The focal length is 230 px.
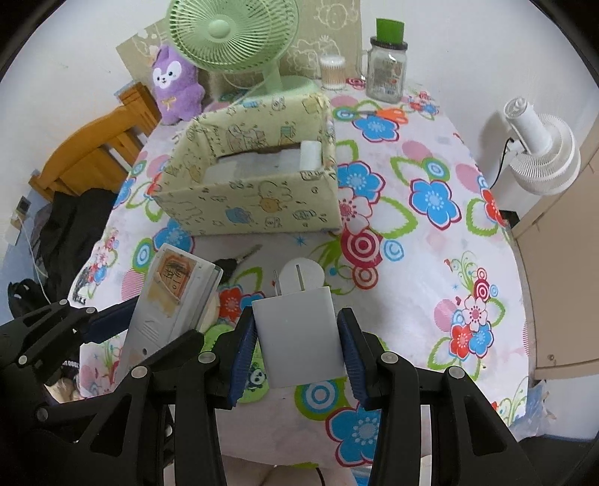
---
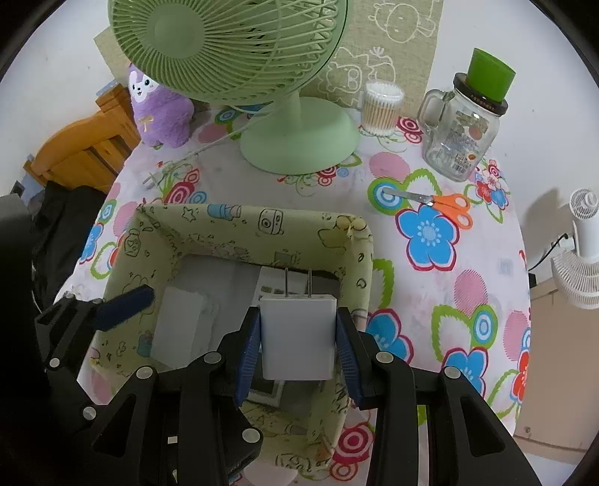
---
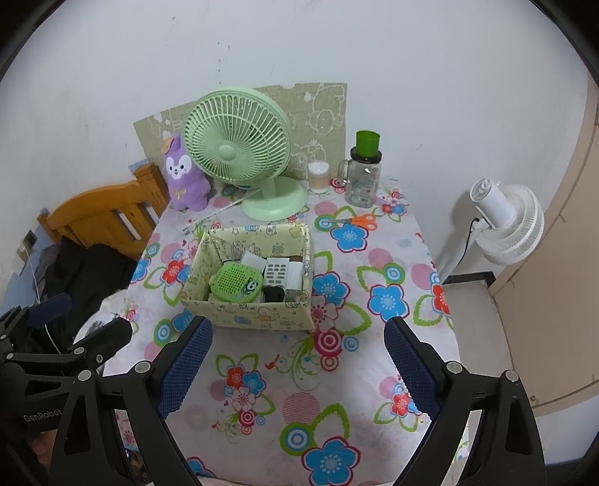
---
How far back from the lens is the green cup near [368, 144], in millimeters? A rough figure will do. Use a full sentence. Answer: The depth at the green cup near [368, 144] is 428 millimeters.
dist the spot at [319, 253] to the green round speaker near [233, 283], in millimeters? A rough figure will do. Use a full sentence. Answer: Taking depth into account, the spot at [319, 253] and the green round speaker near [233, 283] are 190 millimeters apart.
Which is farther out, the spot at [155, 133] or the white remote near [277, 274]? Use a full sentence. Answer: Between the spot at [155, 133] and the white remote near [277, 274], the object deeper in the scene is the spot at [155, 133].
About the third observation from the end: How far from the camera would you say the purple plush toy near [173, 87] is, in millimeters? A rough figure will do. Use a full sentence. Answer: The depth of the purple plush toy near [173, 87] is 359 millimeters.
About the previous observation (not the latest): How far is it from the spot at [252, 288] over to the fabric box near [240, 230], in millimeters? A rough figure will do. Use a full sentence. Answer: In the real scene, the spot at [252, 288] and the fabric box near [240, 230] are separated by 79 millimeters, point to point.
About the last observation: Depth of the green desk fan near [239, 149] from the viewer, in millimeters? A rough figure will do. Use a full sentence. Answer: As far as I can tell, the green desk fan near [239, 149] is 357 millimeters from the camera.
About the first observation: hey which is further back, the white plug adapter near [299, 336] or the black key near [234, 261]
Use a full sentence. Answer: Between the white plug adapter near [299, 336] and the black key near [234, 261], the object deeper in the scene is the black key.
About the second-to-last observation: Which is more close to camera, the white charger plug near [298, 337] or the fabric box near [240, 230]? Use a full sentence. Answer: Checking the white charger plug near [298, 337] against the fabric box near [240, 230], the one with less depth is the white charger plug.
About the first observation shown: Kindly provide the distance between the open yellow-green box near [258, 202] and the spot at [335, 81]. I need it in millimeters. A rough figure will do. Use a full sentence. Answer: The open yellow-green box near [258, 202] and the spot at [335, 81] are 396 millimeters apart.
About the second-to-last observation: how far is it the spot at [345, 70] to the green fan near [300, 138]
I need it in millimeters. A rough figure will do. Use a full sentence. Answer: Taking depth into account, the spot at [345, 70] and the green fan near [300, 138] are 154 millimeters apart.
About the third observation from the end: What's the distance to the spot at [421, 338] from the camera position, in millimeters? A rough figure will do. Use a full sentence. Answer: The estimated depth of the spot at [421, 338] from the camera is 210 millimeters.
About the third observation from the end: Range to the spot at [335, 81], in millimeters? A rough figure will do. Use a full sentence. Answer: In camera coordinates, the spot at [335, 81] has a depth of 394 millimeters.
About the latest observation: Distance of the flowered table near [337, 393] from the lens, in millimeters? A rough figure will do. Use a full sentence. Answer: As far as I can tell, the flowered table near [337, 393] is 306 millimeters from the camera.
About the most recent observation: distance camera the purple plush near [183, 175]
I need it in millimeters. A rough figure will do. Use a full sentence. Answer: The camera sees the purple plush near [183, 175] at a depth of 529 millimeters.
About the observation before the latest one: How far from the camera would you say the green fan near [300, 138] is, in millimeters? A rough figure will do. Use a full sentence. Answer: In camera coordinates, the green fan near [300, 138] has a depth of 278 millimeters.
